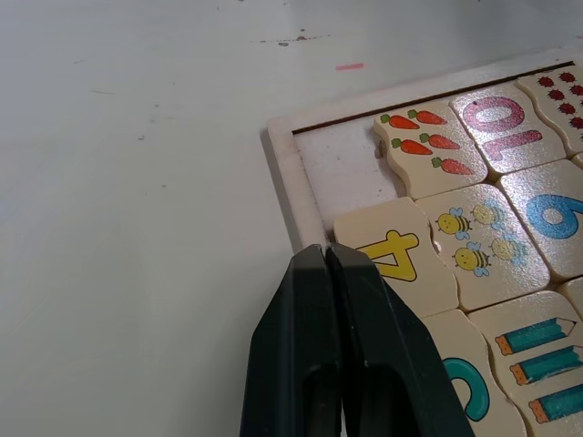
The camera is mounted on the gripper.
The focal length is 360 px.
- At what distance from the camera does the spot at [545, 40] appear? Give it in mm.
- Approx. 150 mm
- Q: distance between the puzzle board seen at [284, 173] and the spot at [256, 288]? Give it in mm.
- Approx. 41 mm
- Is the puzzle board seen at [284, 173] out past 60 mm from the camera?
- Yes
